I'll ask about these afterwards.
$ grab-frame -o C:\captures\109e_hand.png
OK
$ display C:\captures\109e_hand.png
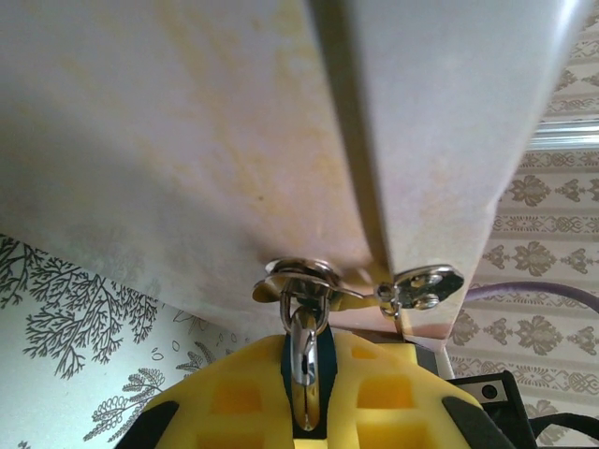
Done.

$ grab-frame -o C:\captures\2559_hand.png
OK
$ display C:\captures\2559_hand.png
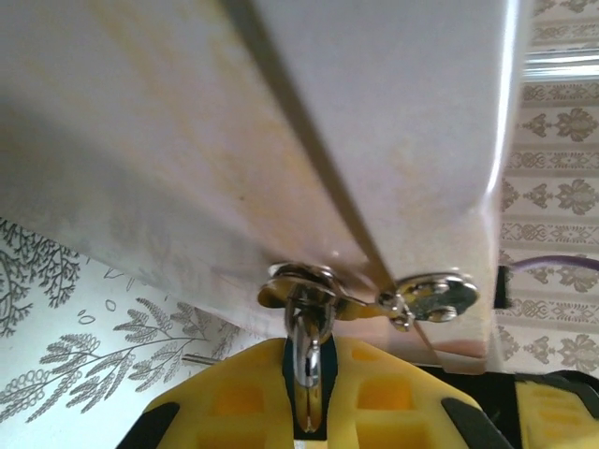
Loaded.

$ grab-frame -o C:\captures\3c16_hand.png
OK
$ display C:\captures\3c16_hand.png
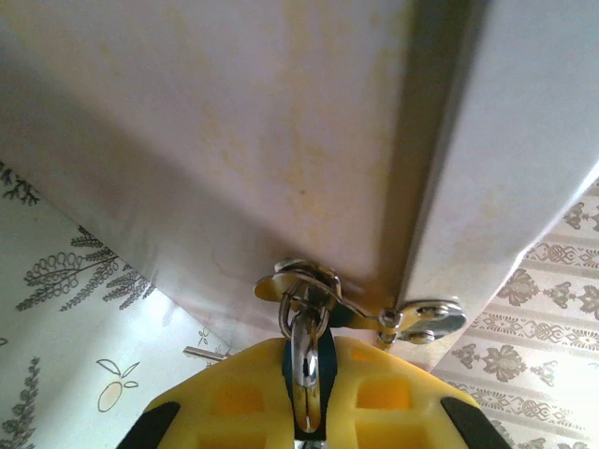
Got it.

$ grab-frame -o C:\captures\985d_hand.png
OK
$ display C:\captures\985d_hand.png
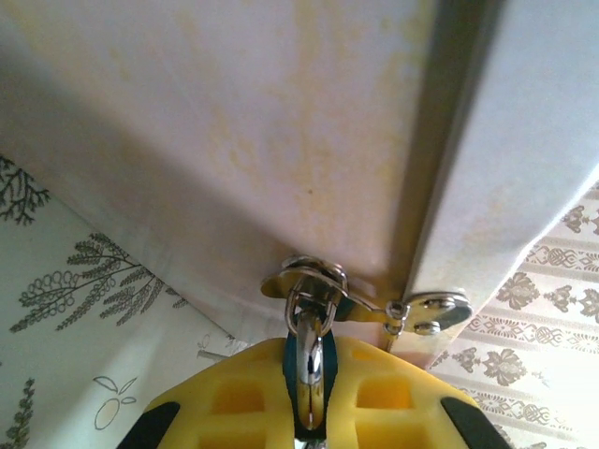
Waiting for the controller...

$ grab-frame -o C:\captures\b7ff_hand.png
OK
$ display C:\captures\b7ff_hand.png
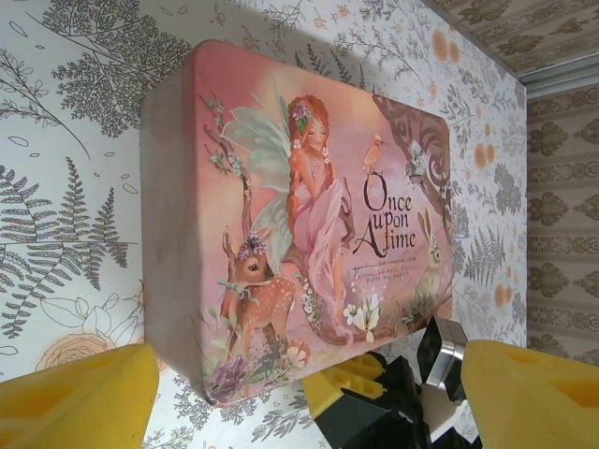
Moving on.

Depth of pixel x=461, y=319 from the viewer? About 0.521 m
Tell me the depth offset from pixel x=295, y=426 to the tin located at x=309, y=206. About -0.104 m
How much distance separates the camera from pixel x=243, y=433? About 0.281 m
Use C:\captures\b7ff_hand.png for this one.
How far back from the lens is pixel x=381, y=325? About 0.259 m
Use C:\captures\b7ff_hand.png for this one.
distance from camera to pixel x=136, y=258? About 0.231 m
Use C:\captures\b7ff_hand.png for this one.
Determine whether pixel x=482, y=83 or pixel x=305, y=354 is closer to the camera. Pixel x=305, y=354
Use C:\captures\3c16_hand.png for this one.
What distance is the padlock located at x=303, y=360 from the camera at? About 0.069 m
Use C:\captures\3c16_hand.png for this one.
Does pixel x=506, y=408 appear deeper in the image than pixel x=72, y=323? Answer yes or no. Yes
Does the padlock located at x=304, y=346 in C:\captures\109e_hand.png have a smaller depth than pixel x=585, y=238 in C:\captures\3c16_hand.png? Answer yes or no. Yes
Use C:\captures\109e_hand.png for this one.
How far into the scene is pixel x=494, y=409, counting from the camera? About 0.152 m
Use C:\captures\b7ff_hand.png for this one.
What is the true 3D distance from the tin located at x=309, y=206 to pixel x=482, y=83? About 0.507 m
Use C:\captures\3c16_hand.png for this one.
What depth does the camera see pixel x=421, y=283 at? About 0.072 m
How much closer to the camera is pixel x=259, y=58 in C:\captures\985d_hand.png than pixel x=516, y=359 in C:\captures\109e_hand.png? 0.606 m
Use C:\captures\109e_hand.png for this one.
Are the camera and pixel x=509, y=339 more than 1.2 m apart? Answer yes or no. No
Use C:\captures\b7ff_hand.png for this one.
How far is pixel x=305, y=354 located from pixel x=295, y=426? About 0.146 m
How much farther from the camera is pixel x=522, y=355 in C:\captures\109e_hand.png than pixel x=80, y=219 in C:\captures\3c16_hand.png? 0.564 m
